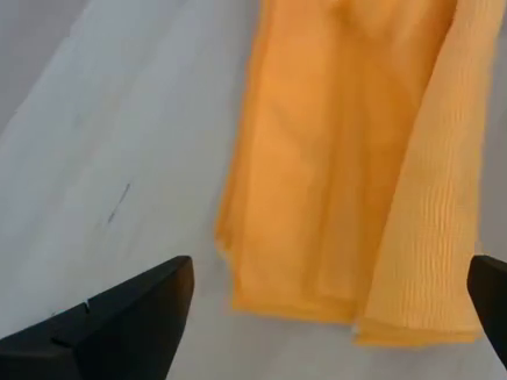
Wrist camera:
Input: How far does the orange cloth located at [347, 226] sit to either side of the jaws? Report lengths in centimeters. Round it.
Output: Should be 2 cm to the right.
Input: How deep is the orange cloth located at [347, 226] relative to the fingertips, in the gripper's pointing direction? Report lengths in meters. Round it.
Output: Approx. 0.10 m.
